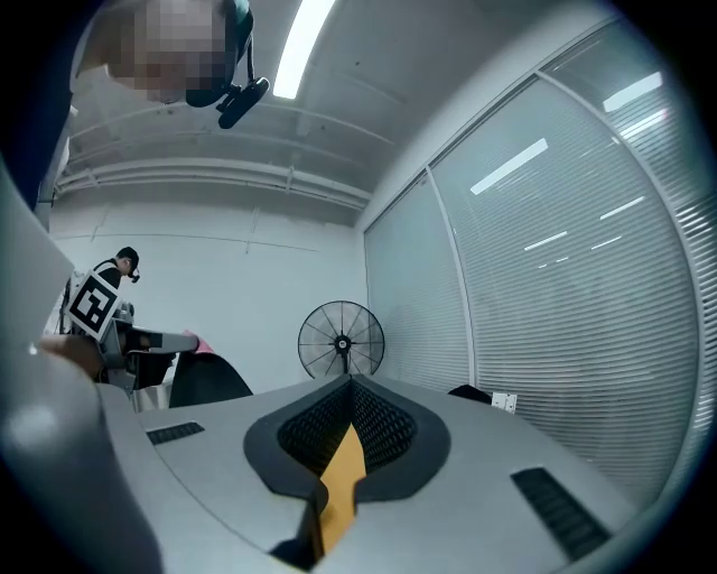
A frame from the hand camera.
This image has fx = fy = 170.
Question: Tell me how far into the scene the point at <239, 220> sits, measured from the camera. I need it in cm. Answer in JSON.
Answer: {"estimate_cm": 162.2}

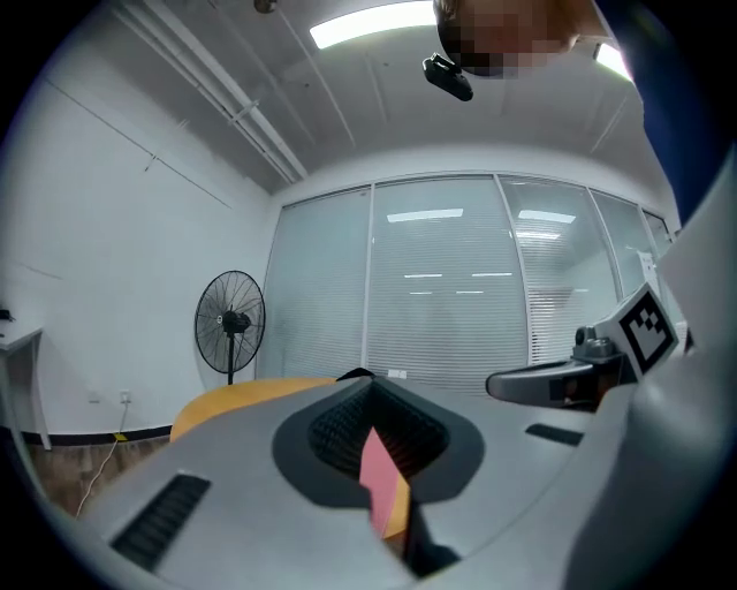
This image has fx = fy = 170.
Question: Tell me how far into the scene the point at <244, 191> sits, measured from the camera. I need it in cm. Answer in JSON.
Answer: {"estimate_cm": 142.8}

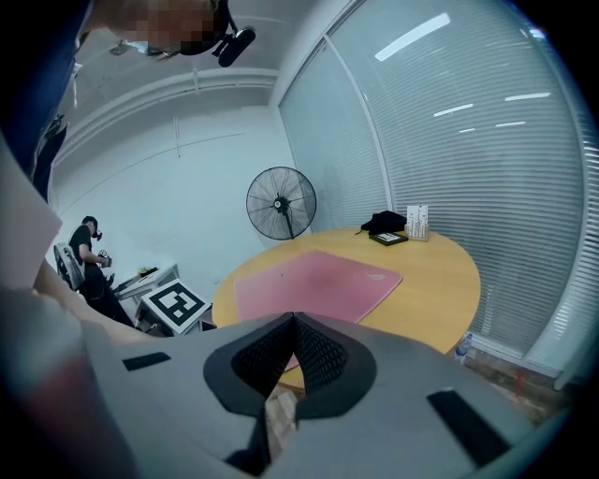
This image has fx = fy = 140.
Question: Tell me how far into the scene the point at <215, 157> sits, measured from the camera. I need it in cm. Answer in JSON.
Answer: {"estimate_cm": 138.5}

